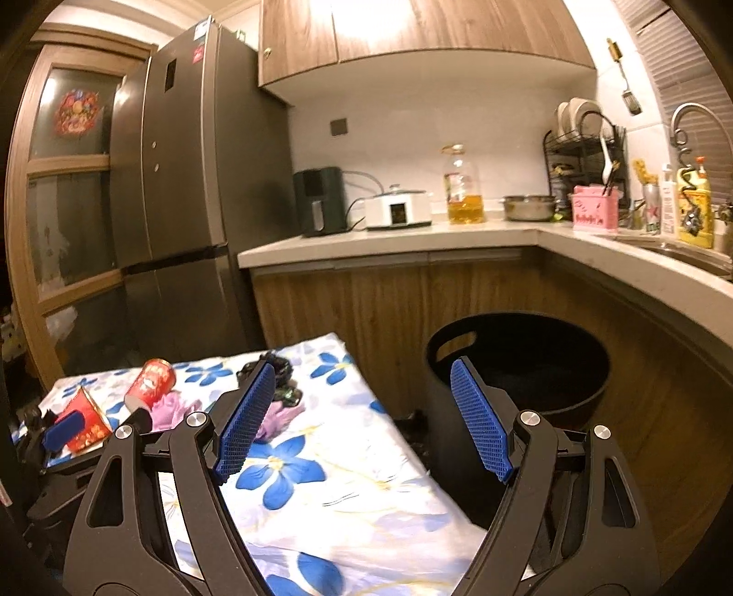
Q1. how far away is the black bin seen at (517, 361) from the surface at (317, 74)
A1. Approximately 1252 mm

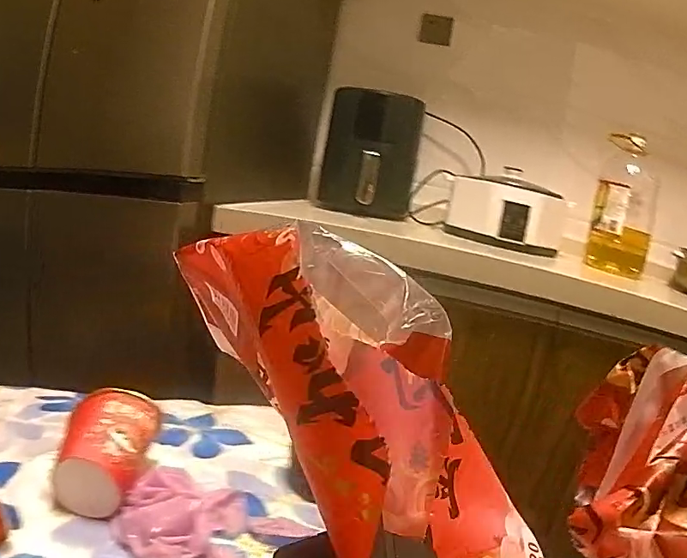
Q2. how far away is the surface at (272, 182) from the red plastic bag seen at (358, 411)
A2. Approximately 1155 mm

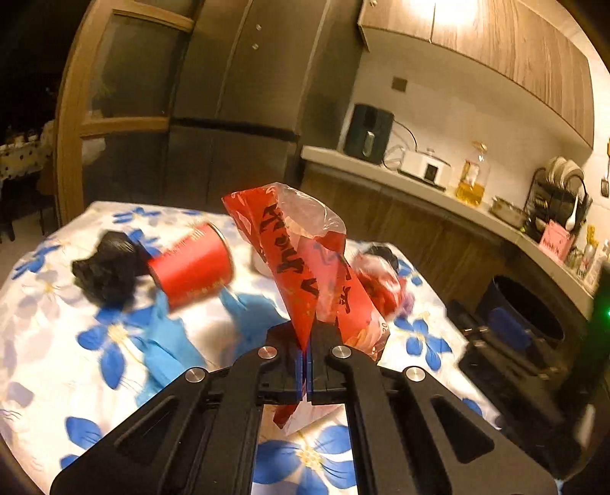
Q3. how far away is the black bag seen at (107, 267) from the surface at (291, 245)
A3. Approximately 189 mm

